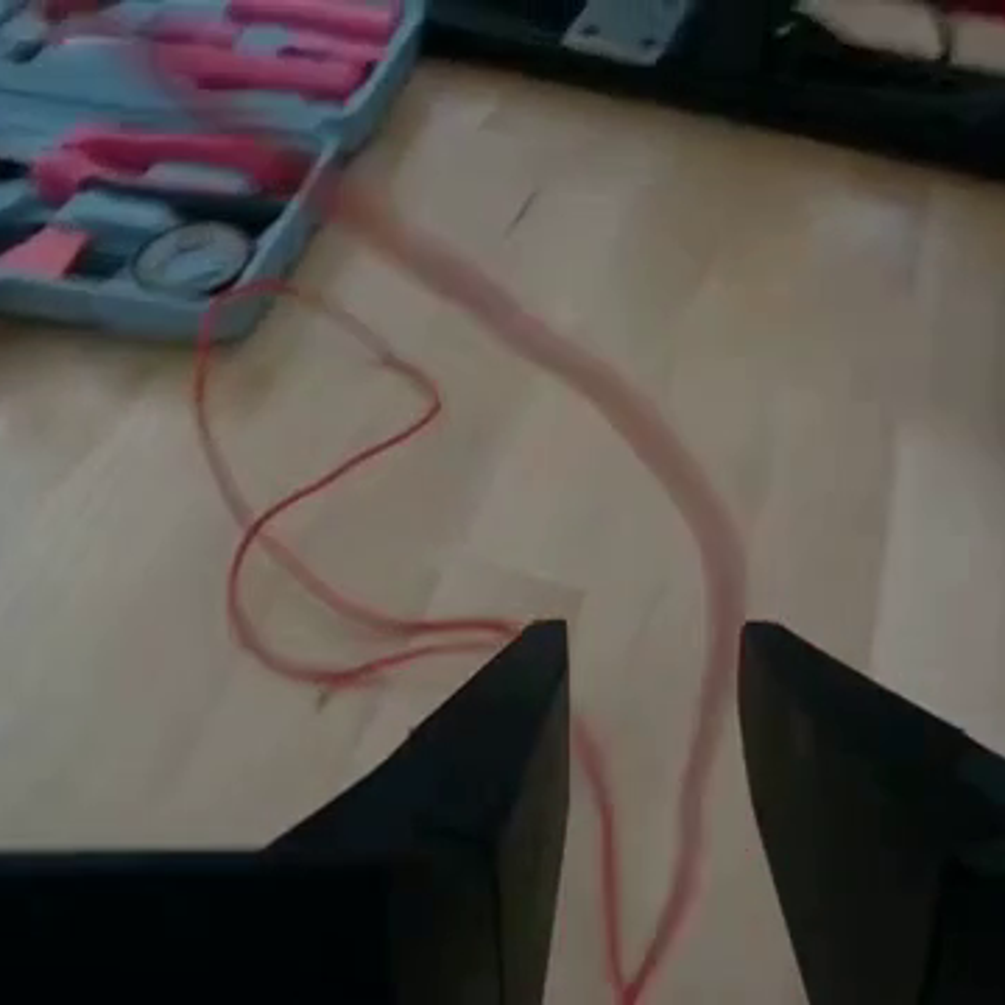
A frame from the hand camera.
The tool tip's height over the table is 5.3 inches.
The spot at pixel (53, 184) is 0.8 inches above the table.
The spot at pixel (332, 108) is 0.8 inches above the table.
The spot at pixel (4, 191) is 0.7 inches above the table.
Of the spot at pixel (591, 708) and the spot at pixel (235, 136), the spot at pixel (591, 708) is lower.
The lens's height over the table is 9.1 inches.
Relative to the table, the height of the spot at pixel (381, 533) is 0.0 inches.
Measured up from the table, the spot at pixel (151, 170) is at 0.7 inches.
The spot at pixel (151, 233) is 0.7 inches above the table.
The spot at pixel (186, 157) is 0.7 inches above the table.
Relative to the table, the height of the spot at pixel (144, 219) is 0.8 inches.
